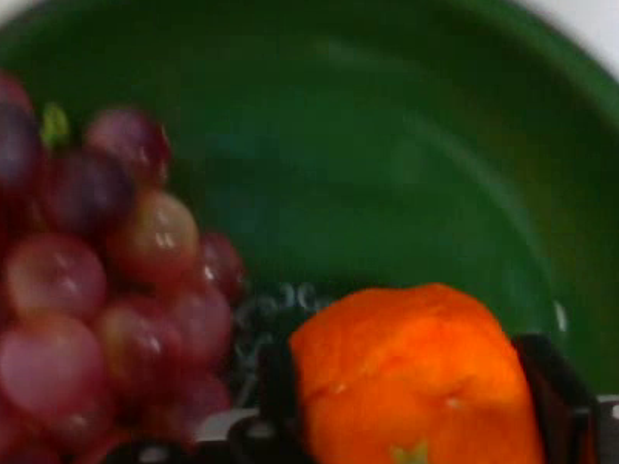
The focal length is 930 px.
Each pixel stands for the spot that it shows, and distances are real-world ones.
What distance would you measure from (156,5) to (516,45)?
0.283 feet

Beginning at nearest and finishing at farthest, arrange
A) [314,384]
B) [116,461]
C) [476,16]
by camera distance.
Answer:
[116,461], [314,384], [476,16]

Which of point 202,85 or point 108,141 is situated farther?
point 202,85

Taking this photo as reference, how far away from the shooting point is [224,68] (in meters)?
0.24

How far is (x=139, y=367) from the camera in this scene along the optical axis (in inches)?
7.68

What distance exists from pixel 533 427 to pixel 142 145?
10.7 centimetres

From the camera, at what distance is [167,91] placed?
24.0cm

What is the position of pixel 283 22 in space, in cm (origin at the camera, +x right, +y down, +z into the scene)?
(-0.7, -5.2, 23.6)

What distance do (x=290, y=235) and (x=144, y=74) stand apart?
55mm

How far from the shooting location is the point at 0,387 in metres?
0.19

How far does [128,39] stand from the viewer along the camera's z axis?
9.17 inches

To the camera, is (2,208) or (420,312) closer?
(420,312)

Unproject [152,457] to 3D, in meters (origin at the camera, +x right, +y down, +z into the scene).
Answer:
(-0.023, 0.034, 0.137)

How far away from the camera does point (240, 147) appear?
24.2 centimetres

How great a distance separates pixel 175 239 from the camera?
0.21m

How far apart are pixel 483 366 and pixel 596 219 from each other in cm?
7.6

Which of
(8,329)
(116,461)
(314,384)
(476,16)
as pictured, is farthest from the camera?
(476,16)

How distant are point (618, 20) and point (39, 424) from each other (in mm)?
171

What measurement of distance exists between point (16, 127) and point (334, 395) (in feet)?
0.31

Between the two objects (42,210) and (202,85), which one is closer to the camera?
(42,210)

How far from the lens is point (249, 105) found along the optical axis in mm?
241

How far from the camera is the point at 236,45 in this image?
0.24 metres

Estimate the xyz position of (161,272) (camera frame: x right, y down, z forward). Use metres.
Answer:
(-0.034, 0.009, 0.212)
